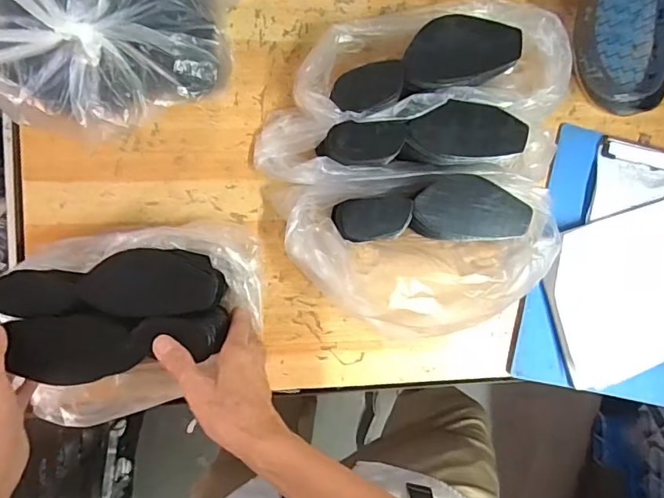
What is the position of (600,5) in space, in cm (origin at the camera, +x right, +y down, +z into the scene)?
(29.0, -26.3, 52.9)

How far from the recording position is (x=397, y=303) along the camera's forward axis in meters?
0.50

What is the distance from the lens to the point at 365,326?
59.8 cm

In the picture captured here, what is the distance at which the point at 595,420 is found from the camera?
55.08 inches

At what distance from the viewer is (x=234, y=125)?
0.56m

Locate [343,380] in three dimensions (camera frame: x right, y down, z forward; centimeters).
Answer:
(1.4, 15.7, 59.5)

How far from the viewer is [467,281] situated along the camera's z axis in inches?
19.31

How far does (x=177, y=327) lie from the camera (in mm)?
483

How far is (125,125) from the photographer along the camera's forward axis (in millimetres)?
468

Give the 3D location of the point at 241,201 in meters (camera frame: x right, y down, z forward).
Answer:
(-0.104, -0.055, 0.572)

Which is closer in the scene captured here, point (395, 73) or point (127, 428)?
point (395, 73)

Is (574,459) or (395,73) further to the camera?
(574,459)

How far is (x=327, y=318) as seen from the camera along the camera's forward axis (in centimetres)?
59.0

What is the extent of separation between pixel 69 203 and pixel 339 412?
100.1cm

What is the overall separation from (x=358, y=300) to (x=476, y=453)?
347mm

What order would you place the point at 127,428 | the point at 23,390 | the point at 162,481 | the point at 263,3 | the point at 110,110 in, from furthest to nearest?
the point at 162,481, the point at 127,428, the point at 263,3, the point at 23,390, the point at 110,110

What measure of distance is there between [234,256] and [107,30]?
0.792ft

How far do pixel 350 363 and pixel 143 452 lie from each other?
1034 mm

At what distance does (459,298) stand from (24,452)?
424 millimetres

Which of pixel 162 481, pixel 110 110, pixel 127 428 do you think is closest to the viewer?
pixel 110 110

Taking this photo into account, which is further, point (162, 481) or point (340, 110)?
point (162, 481)

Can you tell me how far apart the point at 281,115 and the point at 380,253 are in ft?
0.64

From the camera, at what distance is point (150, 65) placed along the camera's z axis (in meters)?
0.45
